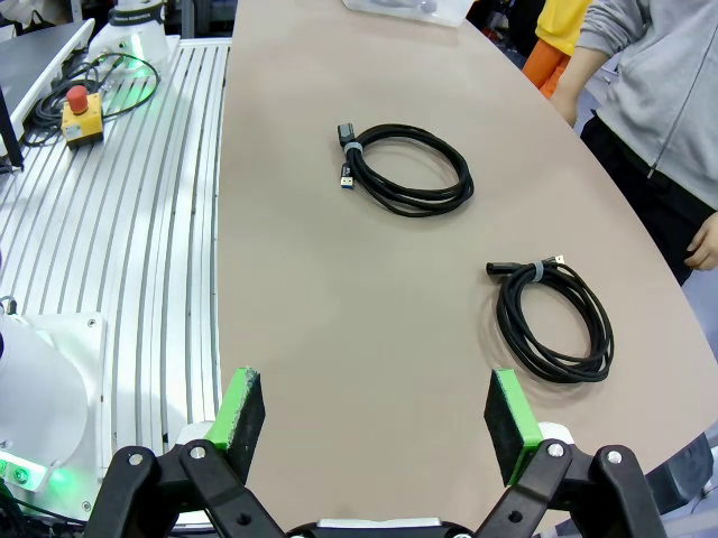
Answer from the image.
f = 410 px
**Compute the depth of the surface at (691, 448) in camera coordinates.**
82.3 centimetres from the camera.

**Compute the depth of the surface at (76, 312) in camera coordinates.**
41.9 centimetres from the camera.

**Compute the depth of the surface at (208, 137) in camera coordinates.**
64.5 centimetres from the camera.

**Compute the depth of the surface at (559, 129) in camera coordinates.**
63.2 centimetres from the camera.

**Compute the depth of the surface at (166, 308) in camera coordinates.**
45.4 centimetres from the camera.

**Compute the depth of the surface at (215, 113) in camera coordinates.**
69.2 centimetres from the camera.

